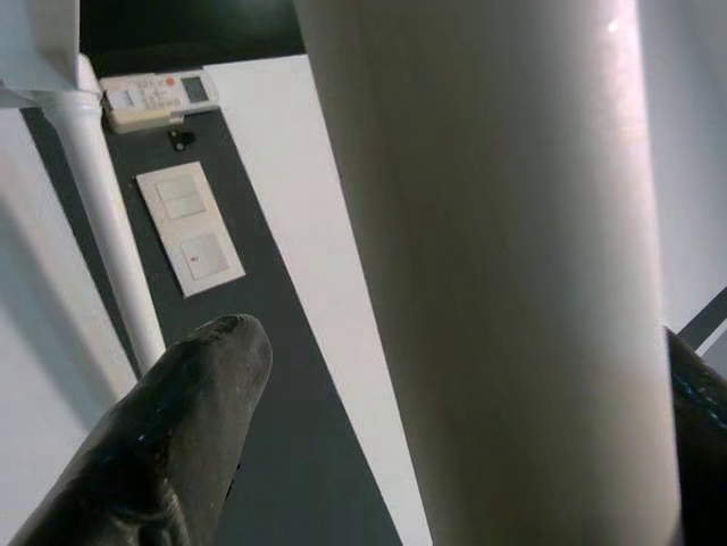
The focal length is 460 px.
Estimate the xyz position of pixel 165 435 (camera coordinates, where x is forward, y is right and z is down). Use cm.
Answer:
(6.1, -2.6, 2.2)

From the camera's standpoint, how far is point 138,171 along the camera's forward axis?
537mm

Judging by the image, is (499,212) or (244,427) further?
(244,427)

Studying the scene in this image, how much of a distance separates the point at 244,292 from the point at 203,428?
0.51 metres

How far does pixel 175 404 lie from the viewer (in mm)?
65

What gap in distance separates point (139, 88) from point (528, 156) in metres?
0.61

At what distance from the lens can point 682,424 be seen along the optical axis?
6.2 cm

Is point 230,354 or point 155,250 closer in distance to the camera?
point 230,354

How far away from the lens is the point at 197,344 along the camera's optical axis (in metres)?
0.08

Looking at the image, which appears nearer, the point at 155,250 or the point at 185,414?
the point at 185,414

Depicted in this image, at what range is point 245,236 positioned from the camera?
0.58m

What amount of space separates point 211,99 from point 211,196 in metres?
0.13

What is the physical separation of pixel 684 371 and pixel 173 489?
0.235 feet

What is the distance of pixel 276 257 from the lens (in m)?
0.59

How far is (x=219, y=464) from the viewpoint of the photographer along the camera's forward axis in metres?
0.07

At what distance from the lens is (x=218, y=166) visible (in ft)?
1.91

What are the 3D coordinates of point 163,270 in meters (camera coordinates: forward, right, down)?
(0.525, -0.229, 0.003)

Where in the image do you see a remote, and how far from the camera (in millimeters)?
[153,96], 562 millimeters

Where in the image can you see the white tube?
[489, 228]
